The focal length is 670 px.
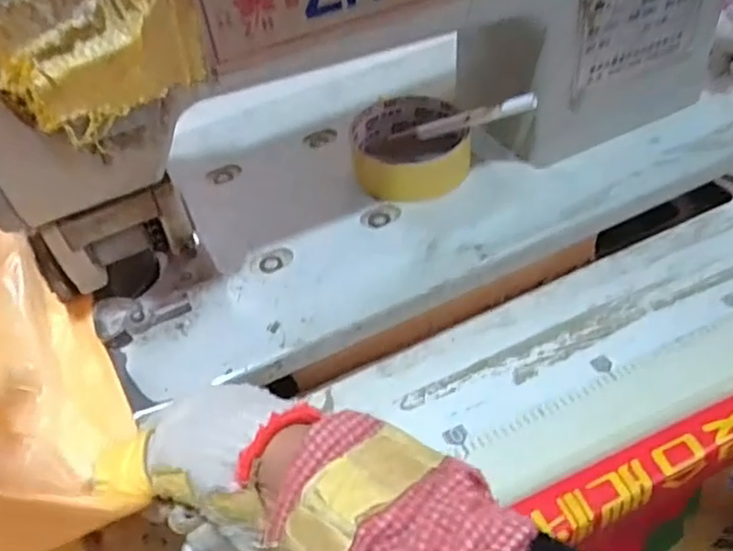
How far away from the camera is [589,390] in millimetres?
391

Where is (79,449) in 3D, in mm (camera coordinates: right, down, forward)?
(-143, 87, 335)

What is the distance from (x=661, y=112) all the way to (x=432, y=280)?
21.6cm

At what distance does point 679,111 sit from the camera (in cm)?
46.9

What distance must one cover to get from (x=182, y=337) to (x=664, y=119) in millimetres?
354

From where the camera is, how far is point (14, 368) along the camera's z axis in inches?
14.29

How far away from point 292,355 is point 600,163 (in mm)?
240

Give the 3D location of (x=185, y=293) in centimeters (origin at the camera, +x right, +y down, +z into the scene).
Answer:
(-10.8, 1.1, 39.9)

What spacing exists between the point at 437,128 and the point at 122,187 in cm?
20.9

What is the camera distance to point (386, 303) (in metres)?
0.386

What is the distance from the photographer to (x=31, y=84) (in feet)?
0.882

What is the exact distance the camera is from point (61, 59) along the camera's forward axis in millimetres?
270

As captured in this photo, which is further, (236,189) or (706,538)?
(706,538)

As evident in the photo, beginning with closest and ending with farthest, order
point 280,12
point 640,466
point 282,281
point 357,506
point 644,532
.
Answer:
point 357,506 < point 280,12 < point 640,466 < point 282,281 < point 644,532

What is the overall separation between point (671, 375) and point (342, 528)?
0.239m

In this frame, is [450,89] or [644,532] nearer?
[450,89]

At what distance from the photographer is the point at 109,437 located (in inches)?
13.41

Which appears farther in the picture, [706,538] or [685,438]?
[706,538]

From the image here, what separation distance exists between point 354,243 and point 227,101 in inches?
7.88

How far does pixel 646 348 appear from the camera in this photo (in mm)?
409

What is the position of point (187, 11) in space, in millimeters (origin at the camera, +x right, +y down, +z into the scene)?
(-77, -113, 288)

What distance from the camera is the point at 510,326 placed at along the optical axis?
0.429 m

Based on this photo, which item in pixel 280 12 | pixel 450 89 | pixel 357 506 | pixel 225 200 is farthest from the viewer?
pixel 450 89
